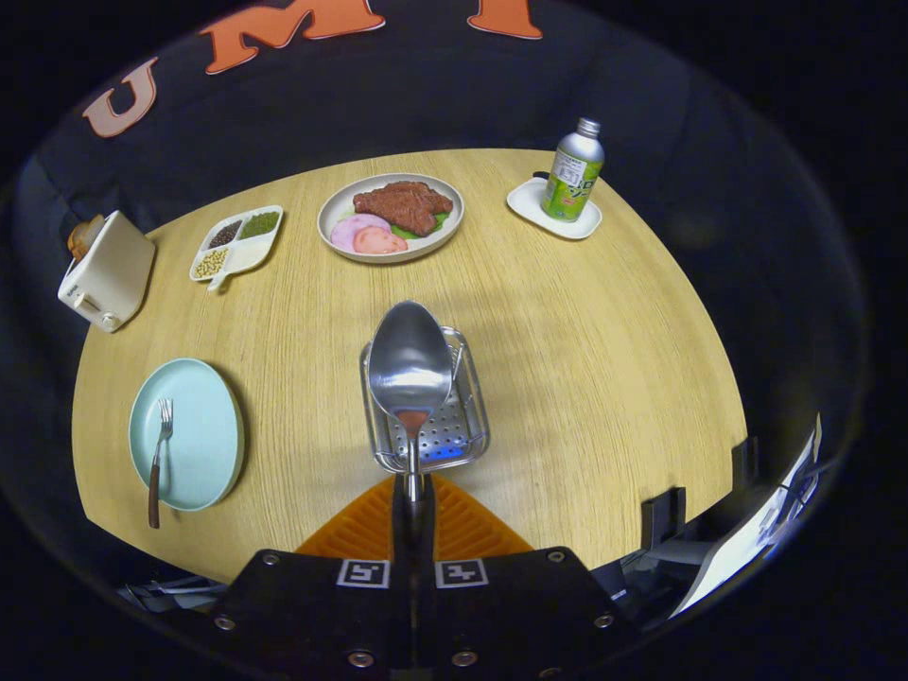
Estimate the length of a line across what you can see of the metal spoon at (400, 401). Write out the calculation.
True span: about 3.3 cm
Opposite edges: (375, 400), (443, 404)
Span in pixels = sqrt((443 - 375)^2 + (404 - 400)^2) = 68 px
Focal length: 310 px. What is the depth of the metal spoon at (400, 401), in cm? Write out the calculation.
Distance = focal length * true span / span in pixels = 310 * 3.3 / 68 = 15.0 cm
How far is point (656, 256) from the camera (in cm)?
34.5
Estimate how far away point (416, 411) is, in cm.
14.6
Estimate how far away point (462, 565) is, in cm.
6.5
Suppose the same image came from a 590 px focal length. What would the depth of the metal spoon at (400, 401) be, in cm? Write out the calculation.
Distance = focal length * true span / span in pixels = 590 * 3.3 / 68 = 28.6 cm
